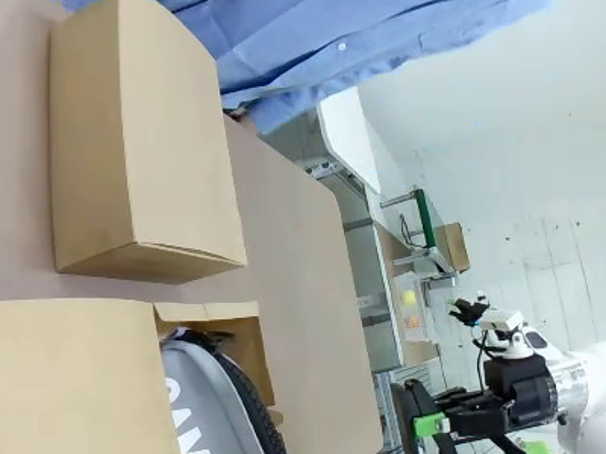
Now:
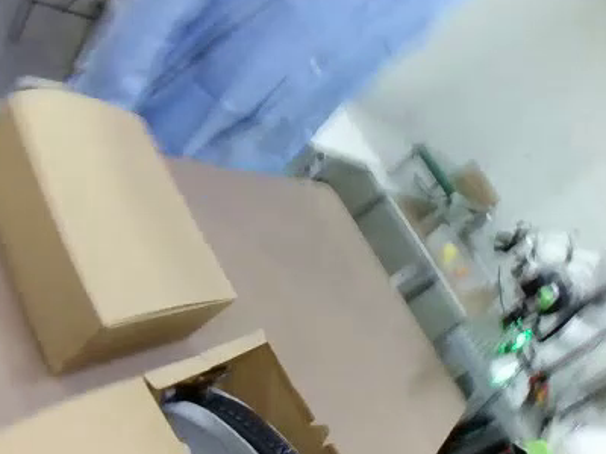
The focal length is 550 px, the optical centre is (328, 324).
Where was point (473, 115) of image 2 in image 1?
[474, 182]
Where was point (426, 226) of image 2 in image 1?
[396, 267]
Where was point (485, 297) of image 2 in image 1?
[424, 354]
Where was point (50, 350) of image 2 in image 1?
[63, 245]
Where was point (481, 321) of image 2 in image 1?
[412, 374]
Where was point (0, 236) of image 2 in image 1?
[54, 116]
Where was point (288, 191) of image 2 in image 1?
[301, 186]
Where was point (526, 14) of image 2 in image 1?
[561, 110]
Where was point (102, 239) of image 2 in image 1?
[157, 160]
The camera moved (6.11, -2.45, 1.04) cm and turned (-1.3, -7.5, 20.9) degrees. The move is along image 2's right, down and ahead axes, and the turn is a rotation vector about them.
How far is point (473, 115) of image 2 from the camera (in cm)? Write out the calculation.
Same point in image 1: (474, 182)
Lens distortion: too large to triangulate
Estimated depth ≈ 416.0 cm
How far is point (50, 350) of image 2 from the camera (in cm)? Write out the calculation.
Same point in image 1: (63, 245)
Lens distortion: too large to triangulate
Estimated depth ≈ 41.8 cm
